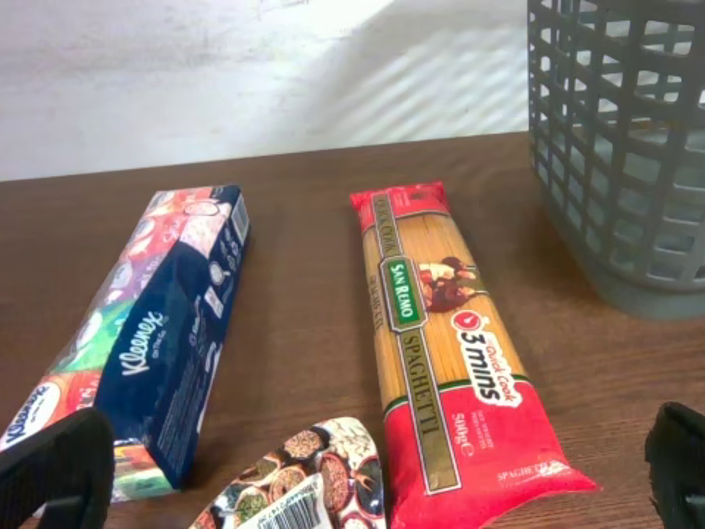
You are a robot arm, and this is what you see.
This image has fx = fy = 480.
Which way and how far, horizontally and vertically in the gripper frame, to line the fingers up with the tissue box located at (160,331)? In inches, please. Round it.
left 6 inches, down 3 inches
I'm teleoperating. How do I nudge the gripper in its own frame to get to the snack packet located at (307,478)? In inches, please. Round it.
left 1 inch, down 3 inches, forward 2 inches
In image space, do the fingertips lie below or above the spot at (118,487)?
above
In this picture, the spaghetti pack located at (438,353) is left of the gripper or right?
right
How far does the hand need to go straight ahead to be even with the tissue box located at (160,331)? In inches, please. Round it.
about 6 inches
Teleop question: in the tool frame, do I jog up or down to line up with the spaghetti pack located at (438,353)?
down
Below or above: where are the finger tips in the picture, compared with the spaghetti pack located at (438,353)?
below
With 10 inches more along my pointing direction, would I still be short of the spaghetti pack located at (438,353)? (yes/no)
no
